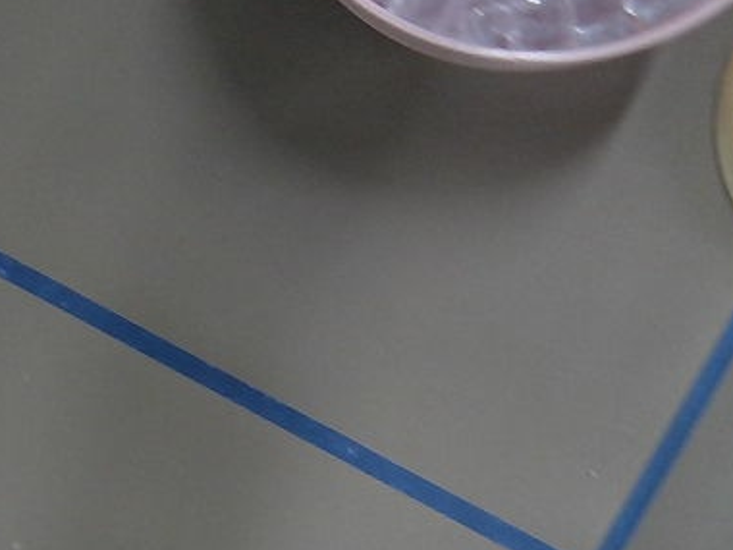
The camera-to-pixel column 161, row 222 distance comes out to 38 centimetres.
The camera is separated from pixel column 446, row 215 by 39 centimetres.
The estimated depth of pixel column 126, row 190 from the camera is 38 centimetres.
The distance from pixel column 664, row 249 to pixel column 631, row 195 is 3 centimetres.
